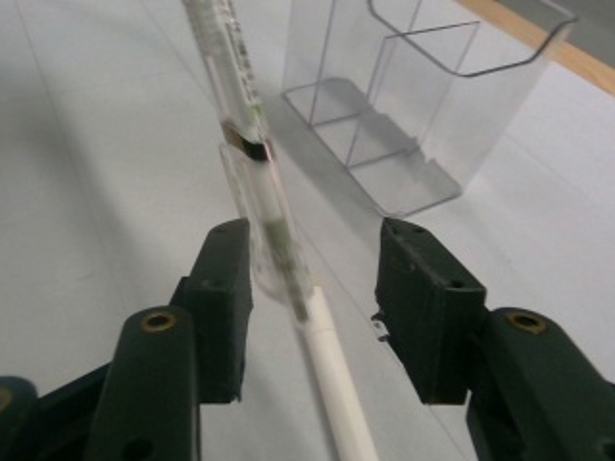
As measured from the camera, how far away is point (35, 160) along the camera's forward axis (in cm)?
21.5

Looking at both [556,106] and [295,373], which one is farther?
[556,106]

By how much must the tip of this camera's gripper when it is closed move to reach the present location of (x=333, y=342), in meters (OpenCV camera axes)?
(0.009, 0.039, 0.056)

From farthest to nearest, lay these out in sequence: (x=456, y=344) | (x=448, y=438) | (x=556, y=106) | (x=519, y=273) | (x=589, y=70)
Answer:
1. (x=589, y=70)
2. (x=556, y=106)
3. (x=519, y=273)
4. (x=448, y=438)
5. (x=456, y=344)

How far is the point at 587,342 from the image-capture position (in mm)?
197

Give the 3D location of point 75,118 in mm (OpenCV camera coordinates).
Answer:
(-140, -68, 241)

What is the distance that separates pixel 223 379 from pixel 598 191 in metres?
0.278

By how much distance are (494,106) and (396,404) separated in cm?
13.3

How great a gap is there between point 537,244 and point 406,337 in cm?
17.5

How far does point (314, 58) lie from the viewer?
9.27 inches

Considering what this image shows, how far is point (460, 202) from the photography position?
0.244 meters

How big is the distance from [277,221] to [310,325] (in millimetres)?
64

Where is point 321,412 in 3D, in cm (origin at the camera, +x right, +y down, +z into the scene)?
(0.5, 6.9, 16.0)

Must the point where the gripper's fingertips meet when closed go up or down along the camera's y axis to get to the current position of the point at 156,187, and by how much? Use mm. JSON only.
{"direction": "up", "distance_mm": 29}

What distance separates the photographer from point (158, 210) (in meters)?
0.208

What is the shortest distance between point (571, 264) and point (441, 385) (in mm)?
186

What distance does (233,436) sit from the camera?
149 millimetres

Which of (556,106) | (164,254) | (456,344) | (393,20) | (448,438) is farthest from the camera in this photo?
(556,106)

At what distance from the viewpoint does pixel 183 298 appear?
7.4 centimetres

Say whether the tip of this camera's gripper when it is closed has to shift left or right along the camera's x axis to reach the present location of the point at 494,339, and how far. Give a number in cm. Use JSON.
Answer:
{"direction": "right", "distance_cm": 2.9}

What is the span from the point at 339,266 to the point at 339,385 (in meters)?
0.061

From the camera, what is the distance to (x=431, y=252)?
8.8cm

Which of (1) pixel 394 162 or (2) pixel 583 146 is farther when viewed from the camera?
(2) pixel 583 146

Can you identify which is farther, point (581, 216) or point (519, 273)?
point (581, 216)

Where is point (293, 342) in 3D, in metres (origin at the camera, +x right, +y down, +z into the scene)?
(-0.006, 0.047, 0.175)

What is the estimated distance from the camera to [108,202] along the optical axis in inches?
8.08

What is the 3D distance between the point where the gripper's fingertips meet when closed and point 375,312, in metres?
0.089
